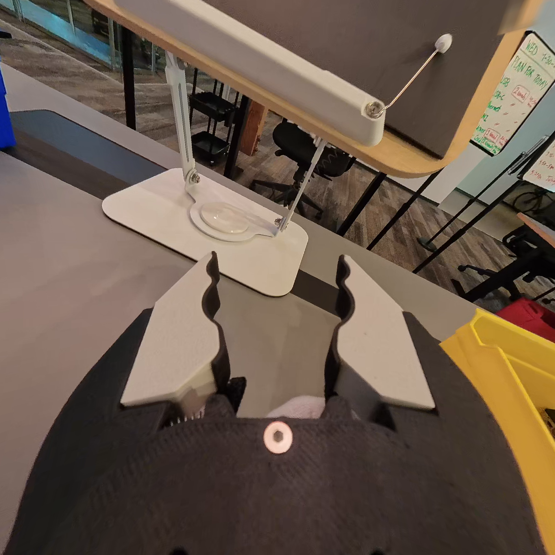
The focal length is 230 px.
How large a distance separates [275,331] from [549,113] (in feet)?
24.660

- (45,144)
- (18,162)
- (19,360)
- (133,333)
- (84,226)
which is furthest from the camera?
(45,144)

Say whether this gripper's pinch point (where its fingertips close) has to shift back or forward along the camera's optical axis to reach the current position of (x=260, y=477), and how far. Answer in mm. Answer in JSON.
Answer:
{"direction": "back", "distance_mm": 109}

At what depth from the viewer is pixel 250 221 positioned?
31.9 cm

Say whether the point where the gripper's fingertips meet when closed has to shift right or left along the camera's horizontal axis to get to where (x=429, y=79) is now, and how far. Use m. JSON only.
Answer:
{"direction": "right", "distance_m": 0.113}

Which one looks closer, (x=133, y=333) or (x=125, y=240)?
(x=133, y=333)

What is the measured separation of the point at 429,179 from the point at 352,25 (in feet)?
4.054

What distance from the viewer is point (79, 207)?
23.6 centimetres

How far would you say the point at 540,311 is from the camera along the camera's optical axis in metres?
1.804

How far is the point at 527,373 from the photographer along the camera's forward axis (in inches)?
8.02

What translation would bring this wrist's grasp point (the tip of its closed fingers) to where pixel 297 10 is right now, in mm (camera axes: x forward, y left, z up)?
(16, -14, 178)

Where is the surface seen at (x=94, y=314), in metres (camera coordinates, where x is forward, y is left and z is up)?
(0.175, 0.138, -0.028)

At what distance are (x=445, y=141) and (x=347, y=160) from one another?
5.158 ft

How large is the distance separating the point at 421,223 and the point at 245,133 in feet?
8.233

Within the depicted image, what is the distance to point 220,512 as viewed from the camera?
4.0cm

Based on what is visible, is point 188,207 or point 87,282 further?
point 188,207

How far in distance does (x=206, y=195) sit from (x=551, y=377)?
0.407 m

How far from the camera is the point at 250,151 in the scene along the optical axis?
2415mm

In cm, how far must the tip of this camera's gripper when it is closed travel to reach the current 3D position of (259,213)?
21.6

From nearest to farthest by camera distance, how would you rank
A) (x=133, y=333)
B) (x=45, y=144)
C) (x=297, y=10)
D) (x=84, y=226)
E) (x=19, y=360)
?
(x=133, y=333), (x=19, y=360), (x=297, y=10), (x=84, y=226), (x=45, y=144)

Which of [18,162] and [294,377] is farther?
[18,162]

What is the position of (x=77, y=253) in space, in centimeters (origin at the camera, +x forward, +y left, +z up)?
(20.2, 17.3, 2.0)

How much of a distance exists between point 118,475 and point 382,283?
36.7 centimetres

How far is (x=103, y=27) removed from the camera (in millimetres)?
3279

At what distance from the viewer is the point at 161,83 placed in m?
2.930

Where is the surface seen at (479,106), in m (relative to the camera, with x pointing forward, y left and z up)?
(0.179, -0.155, 0.131)

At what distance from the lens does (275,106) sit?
0.575ft
